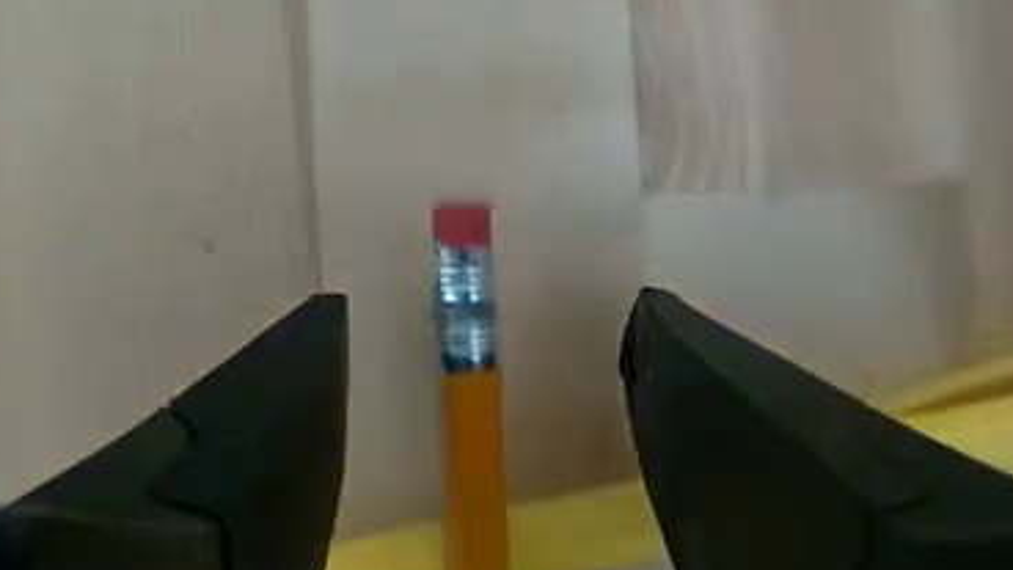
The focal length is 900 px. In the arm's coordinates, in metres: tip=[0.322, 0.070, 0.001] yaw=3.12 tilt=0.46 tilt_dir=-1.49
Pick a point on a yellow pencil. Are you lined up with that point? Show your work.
Yellow pencil: pixel (474, 494)
Spot straight below the gripper: (483, 328)
Offset right in the picture ≈ -0.002 m
Offset up in the picture ≈ -0.021 m
Picture right, in the arm's axes = (cos(yaw), sin(yaw)) = (cos(3.12), sin(3.12)) = (-1.000, 0.022)
Picture up, in the arm's axes = (-sin(yaw), cos(yaw)) = (-0.022, -1.000)
Move = offset right * picture right + offset up * picture up = -0.002 * (-1.000, 0.022) + (-0.021) * (-0.022, -1.000) = (0.002, 0.021) m
New position = tip + move = (0.322, 0.070) + (0.002, 0.021) = (0.324, 0.091) m
Distance to move = sqrt(0.002^2 + 0.021^2) = 0.021 m
Lined up (within 0.02 m)? 0.021 >= 0.02, so no
